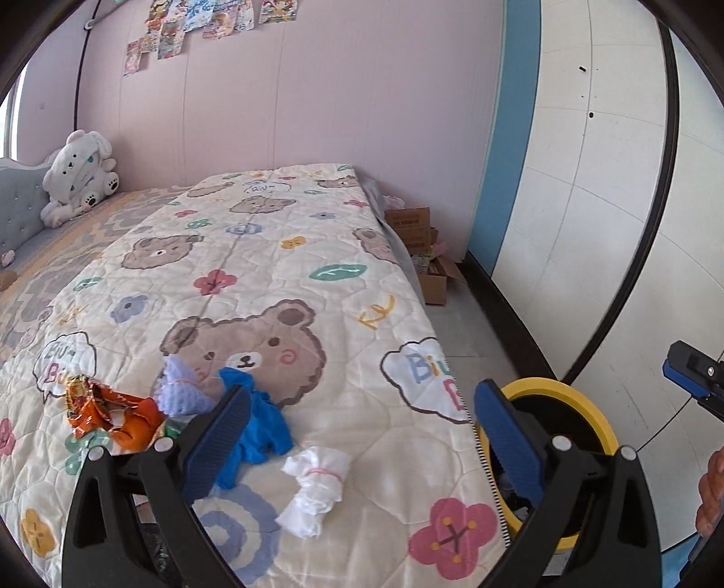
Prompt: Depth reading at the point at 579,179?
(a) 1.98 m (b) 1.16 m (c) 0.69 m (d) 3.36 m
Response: c

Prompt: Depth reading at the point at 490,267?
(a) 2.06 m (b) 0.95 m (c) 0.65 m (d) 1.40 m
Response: d

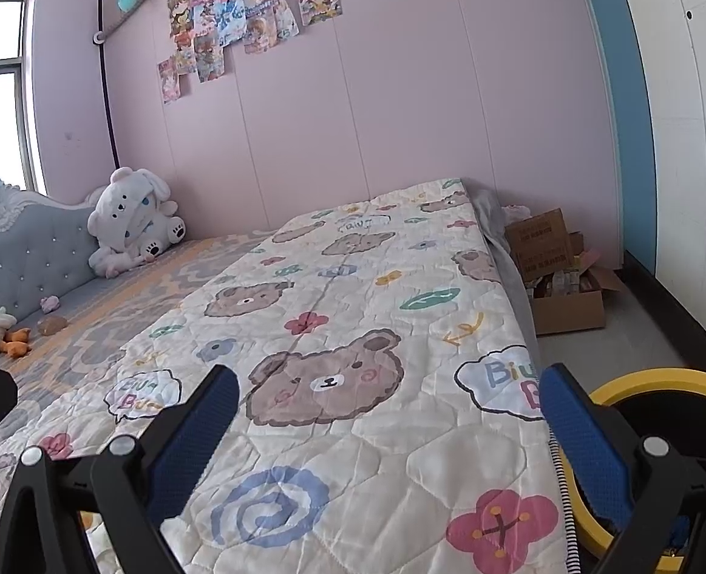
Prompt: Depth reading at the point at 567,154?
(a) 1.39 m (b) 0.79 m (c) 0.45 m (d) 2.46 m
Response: a

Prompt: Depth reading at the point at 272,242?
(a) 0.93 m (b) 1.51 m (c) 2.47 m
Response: b

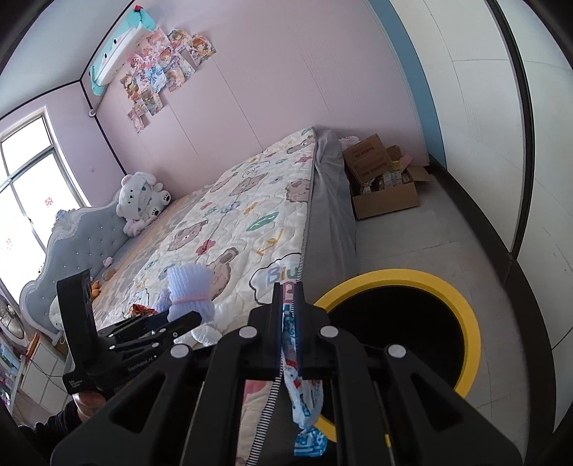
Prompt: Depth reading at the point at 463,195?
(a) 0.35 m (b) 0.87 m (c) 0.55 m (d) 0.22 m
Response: b

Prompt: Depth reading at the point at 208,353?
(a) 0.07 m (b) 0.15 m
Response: a

